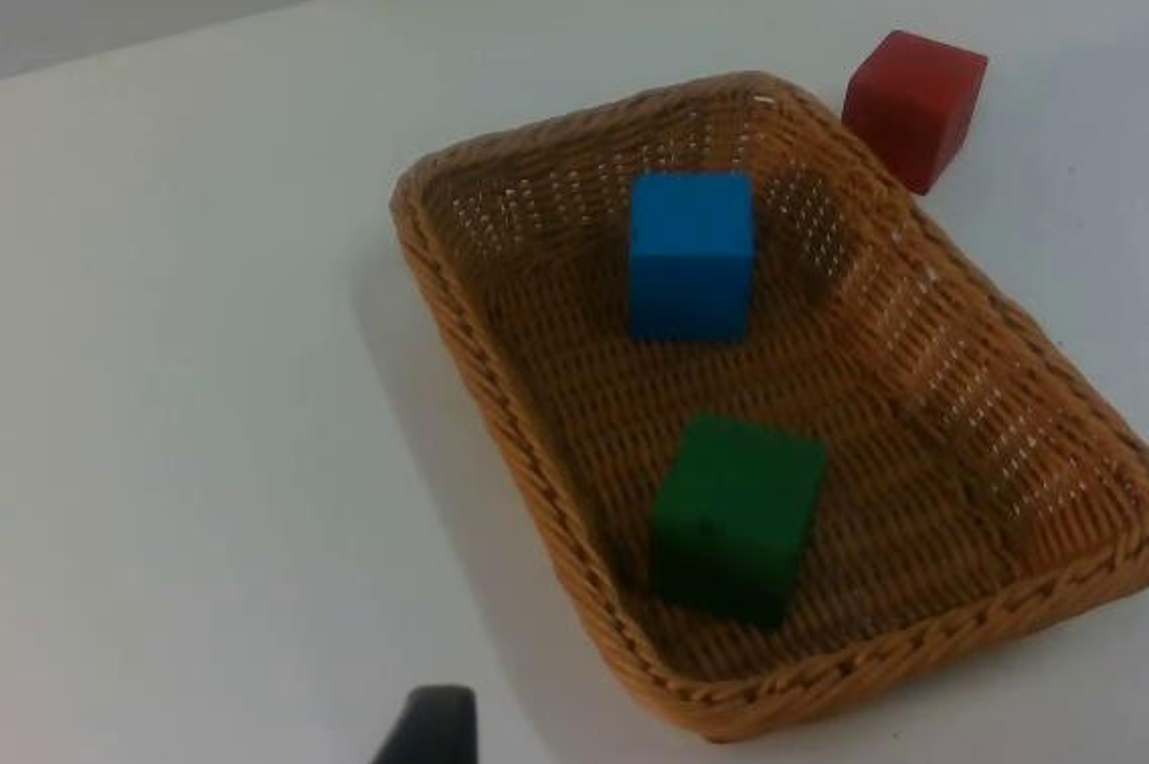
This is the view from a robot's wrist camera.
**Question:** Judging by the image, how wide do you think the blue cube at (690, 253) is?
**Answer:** 4.9 cm

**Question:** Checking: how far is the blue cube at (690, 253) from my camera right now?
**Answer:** 49.0 cm

